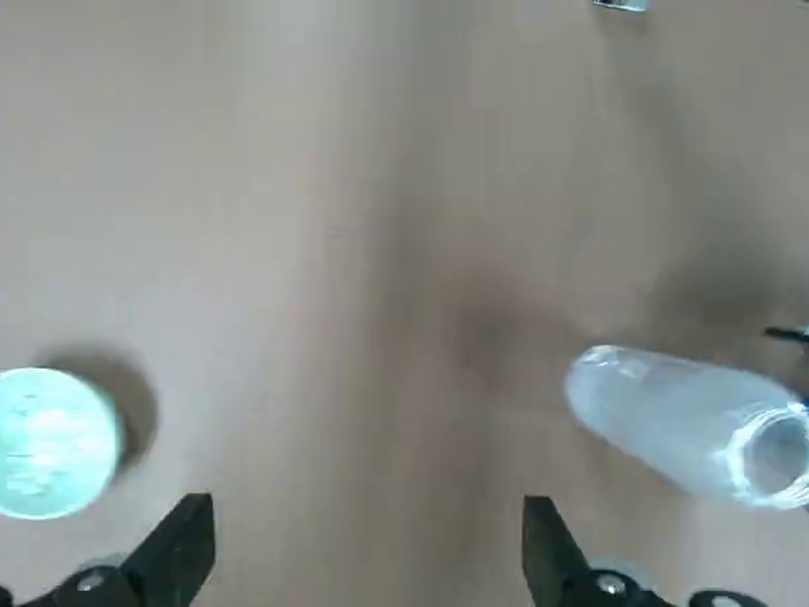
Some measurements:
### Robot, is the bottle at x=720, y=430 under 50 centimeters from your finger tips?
Yes

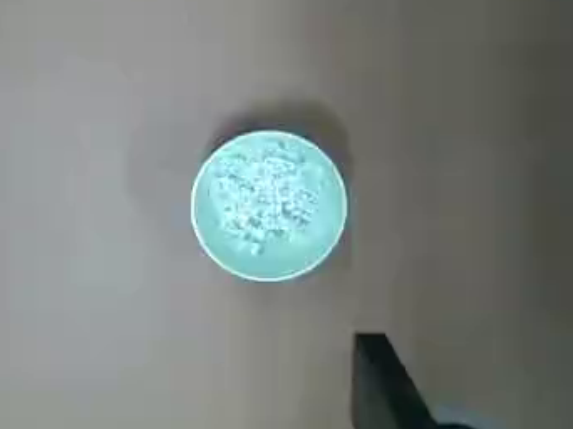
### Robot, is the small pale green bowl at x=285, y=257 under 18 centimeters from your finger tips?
No

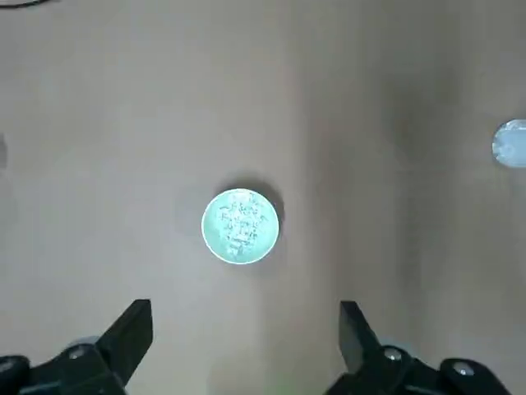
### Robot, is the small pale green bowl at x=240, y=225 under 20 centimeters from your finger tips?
No

